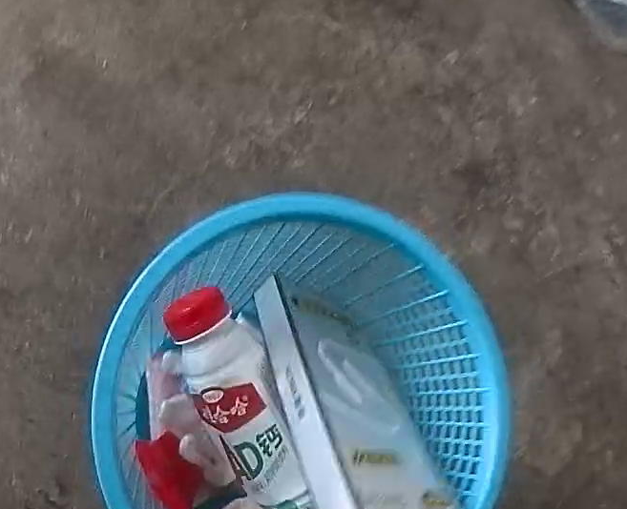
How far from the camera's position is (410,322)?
39.5 cm

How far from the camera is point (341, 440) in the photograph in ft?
1.08

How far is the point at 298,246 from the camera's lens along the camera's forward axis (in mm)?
370

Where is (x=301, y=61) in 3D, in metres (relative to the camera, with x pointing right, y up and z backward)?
(-0.020, 0.207, -0.606)

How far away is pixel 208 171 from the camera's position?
541 millimetres

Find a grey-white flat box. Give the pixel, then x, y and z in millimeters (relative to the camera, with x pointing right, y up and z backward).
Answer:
(363, 417), at (30, -102, -356)

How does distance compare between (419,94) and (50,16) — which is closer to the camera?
(50,16)

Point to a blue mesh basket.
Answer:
(439,303)

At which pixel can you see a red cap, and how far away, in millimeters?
[197, 315], 339 millimeters

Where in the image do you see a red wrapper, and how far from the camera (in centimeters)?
(172, 475), 38.4 centimeters

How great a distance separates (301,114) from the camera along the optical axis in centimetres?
59.2

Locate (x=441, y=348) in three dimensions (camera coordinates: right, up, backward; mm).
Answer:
(85, -63, -383)

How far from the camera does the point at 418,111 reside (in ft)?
2.14

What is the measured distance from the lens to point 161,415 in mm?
413

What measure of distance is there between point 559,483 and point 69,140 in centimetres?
65.1

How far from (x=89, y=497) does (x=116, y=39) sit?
0.42m

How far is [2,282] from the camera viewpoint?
17.80 inches

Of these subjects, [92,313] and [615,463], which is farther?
[615,463]

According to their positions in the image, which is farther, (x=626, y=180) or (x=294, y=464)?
(x=626, y=180)

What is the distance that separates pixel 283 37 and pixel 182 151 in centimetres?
17.3

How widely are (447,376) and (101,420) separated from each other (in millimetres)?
230
